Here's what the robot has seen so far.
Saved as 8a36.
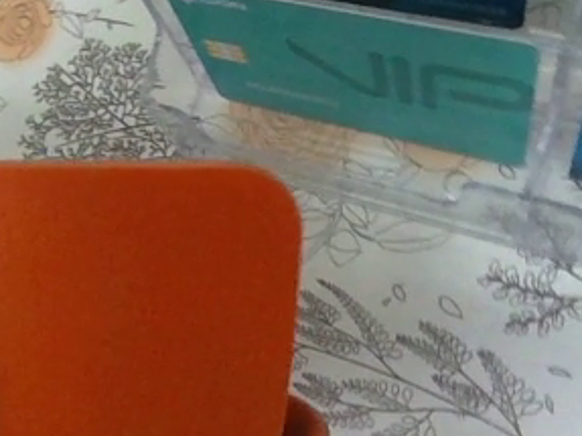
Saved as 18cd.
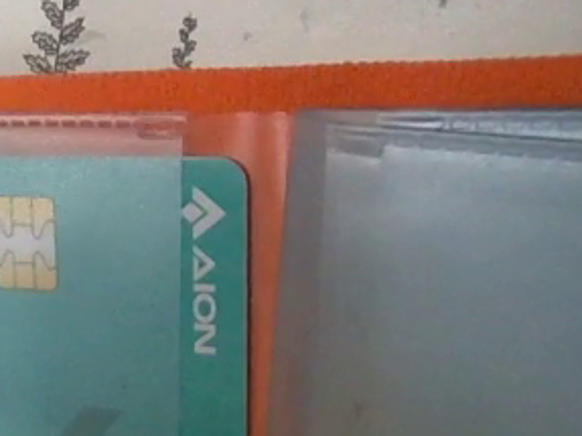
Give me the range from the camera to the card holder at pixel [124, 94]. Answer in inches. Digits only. 3.8
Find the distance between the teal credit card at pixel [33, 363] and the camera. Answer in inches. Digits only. 3.5
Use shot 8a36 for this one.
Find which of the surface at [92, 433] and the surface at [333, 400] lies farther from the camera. surface at [333, 400]
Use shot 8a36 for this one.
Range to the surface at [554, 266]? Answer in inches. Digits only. 8.0
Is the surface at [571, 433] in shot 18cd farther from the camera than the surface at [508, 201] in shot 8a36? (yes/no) no
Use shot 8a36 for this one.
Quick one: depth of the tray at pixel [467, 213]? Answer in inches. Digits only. 8.3
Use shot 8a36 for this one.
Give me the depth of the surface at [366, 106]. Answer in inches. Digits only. 8.1
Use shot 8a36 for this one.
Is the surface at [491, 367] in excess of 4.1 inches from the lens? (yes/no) yes
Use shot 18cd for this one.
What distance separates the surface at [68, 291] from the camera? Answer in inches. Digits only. 3.4
